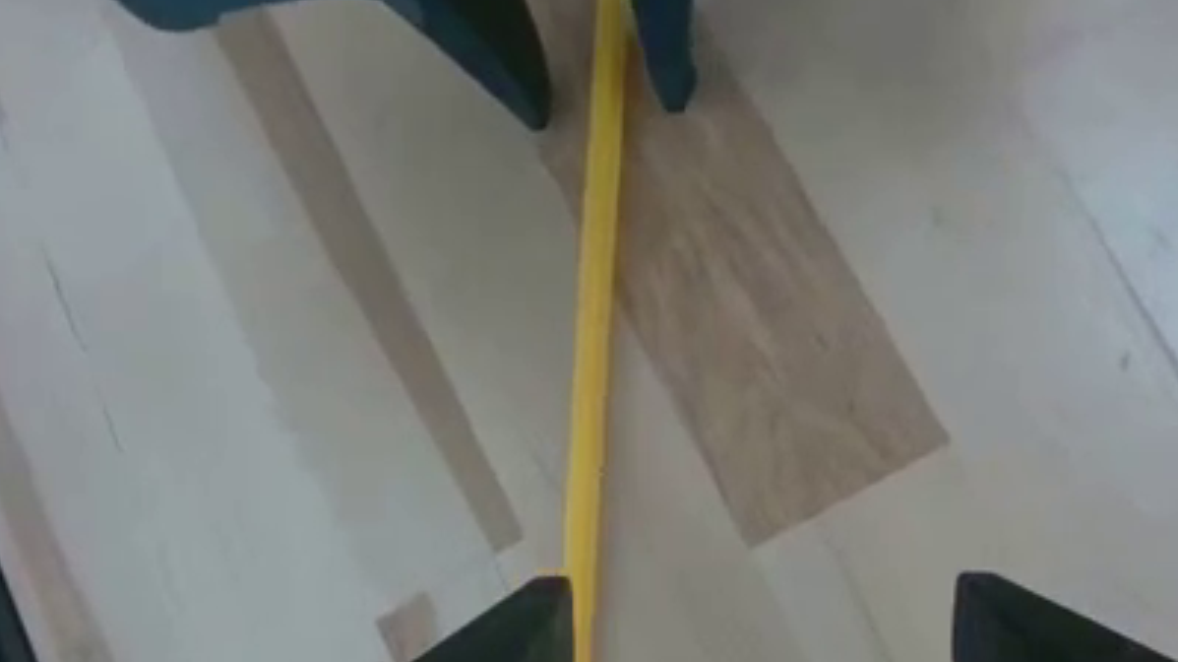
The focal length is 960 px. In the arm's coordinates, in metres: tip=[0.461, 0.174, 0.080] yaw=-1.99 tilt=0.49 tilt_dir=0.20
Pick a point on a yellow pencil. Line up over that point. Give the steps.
Yellow pencil: at (591, 403)
Where the gripper would land: (854, 550)
Error right in the picture ≈ -0.054 m
Error up in the picture ≈ 0.031 m
Picture right, in the arm's axes = (cos(yaw), sin(yaw)) = (cos(-1.99), sin(-1.99)) = (-0.407, -0.913)
Picture up, in the arm's axes = (-sin(yaw), cos(yaw)) = (0.913, -0.407)
Move = error right × picture right + error up × picture up = -0.054 × (-0.407, -0.913) + 0.031 × (0.913, -0.407) = (0.050, 0.037) m
New position = tip + move = (0.461, 0.174) + (0.050, 0.037) = (0.511, 0.211) m
Distance to move = √(0.050² + 0.037²) = 0.062 m
Lined up to begin with (within 0.02 m)? 0.062 ≥ 0.02, so no
